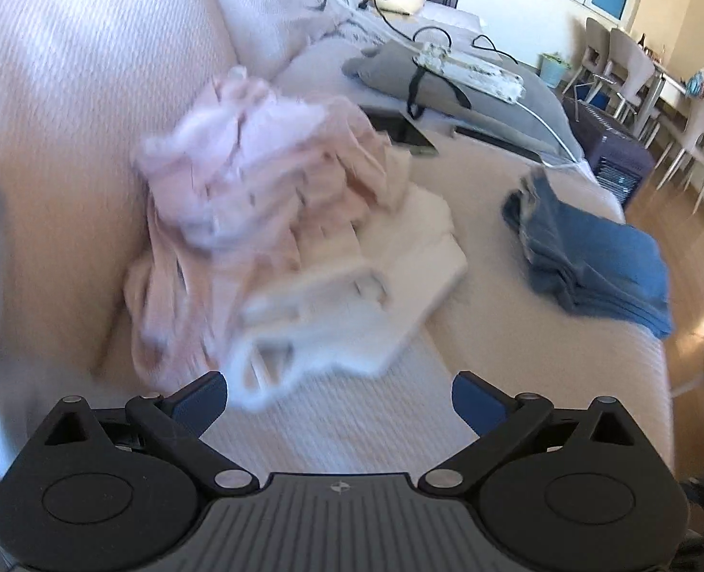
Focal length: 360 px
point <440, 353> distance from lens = 0.27m
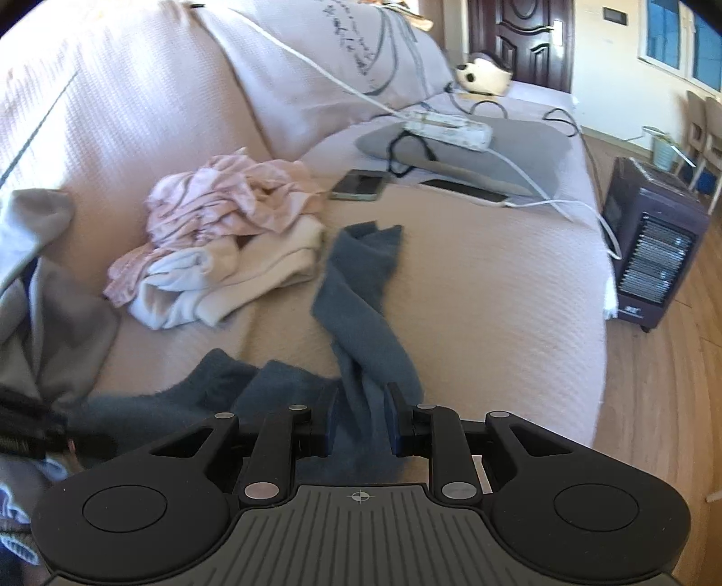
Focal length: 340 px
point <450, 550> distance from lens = 0.04m
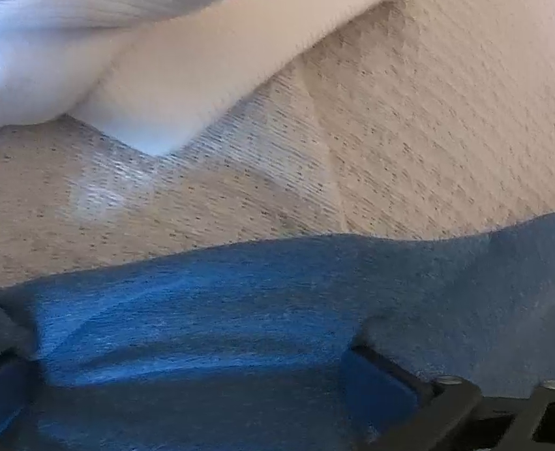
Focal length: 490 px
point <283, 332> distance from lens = 0.14m
